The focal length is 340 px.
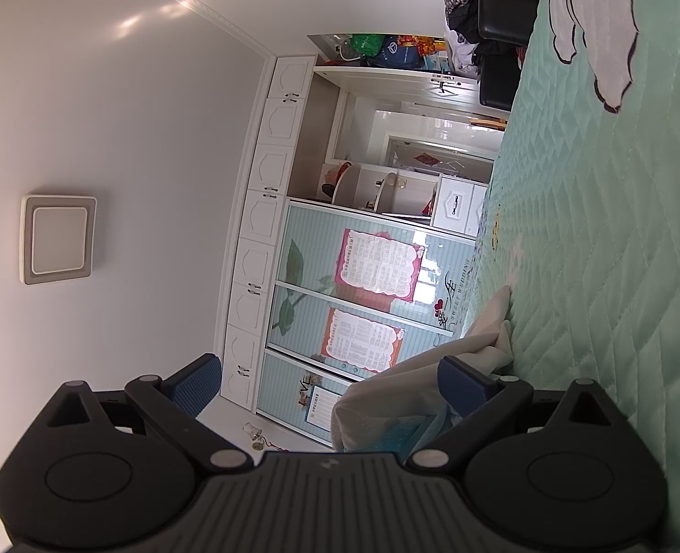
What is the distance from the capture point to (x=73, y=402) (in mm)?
66

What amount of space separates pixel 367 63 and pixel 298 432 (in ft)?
10.528

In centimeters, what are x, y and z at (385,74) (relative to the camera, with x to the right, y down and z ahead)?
(34.4, -148.7, 221.7)

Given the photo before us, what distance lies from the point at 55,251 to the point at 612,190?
7.033ft

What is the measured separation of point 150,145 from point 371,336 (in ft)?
7.021

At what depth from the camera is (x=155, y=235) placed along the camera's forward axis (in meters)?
2.163

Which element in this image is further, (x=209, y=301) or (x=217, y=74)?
(x=209, y=301)

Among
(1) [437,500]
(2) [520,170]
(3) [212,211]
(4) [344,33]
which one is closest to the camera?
(1) [437,500]

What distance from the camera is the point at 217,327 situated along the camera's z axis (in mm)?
3082

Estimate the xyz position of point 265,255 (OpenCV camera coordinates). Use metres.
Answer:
(-0.628, -0.176, 2.884)

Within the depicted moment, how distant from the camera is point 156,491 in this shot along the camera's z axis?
4.3 centimetres

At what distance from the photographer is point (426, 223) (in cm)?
245.2

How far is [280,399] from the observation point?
3010 mm

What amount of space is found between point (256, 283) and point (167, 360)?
1.019 m

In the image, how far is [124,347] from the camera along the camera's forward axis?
6.806 ft

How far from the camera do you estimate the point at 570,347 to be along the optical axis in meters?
0.108

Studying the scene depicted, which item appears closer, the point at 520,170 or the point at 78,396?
the point at 78,396

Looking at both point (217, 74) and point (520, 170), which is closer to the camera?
point (520, 170)

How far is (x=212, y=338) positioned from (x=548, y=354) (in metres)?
3.246

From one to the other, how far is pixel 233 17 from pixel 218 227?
5.735 ft

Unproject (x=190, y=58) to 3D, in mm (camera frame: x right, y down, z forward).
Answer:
(-1055, -1556, 1931)

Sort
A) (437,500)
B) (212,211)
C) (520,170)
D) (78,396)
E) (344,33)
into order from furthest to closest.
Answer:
(212,211), (344,33), (520,170), (78,396), (437,500)

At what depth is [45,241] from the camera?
4.467 feet
